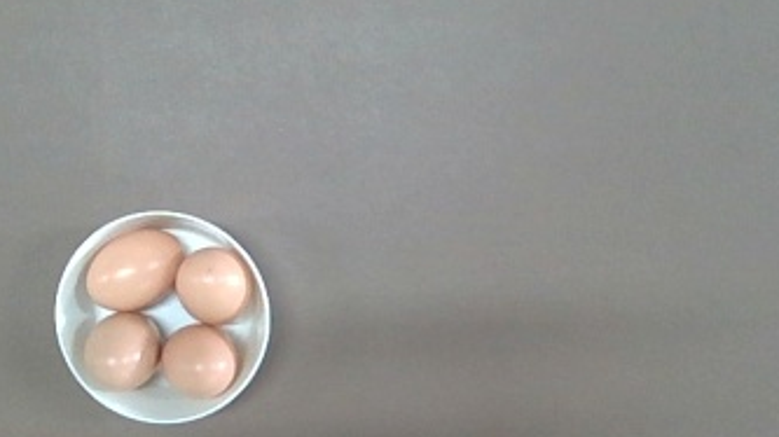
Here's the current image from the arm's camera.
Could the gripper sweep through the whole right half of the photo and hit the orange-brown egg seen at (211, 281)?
No.
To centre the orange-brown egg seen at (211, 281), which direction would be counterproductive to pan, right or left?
Right.
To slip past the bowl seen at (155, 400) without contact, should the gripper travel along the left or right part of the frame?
Right.
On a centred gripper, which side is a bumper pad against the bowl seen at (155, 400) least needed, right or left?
Right.
